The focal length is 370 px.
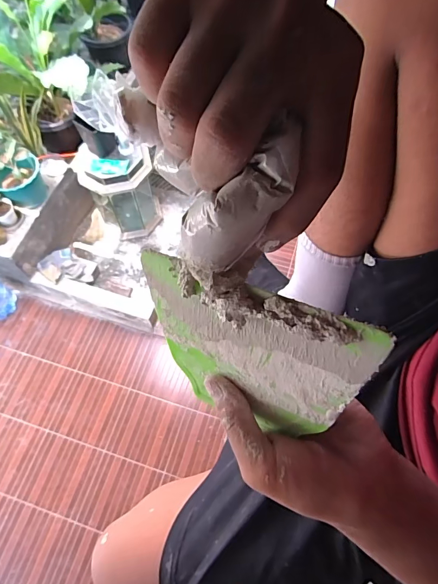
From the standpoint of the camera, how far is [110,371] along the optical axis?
2400 millimetres

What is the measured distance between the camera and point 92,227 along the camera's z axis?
8.946 ft

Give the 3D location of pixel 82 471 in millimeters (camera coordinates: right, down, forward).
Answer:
(-804, 1060, 2168)

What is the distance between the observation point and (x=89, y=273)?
257.2 cm

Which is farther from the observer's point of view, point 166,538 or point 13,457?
point 13,457

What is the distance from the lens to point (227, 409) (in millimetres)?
209

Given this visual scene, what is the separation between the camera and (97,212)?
2.698 metres

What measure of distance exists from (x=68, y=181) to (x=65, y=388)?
1411 millimetres

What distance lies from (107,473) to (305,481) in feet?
7.590

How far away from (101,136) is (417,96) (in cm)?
233.5

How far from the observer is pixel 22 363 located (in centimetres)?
243.1

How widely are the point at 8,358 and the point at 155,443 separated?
1148 millimetres

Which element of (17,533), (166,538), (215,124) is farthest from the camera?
(17,533)

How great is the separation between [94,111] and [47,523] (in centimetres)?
240.7

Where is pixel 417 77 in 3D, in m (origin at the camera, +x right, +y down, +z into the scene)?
(0.132, -0.143, 0.245)

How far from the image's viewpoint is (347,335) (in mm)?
151

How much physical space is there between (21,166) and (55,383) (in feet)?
4.459

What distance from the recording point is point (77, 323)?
2561 millimetres

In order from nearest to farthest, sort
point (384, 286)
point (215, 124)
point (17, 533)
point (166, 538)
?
point (215, 124)
point (384, 286)
point (166, 538)
point (17, 533)

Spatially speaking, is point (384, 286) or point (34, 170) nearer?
point (384, 286)

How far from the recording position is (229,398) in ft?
0.688

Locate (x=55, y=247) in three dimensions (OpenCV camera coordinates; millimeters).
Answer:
(-1162, -318, 2613)
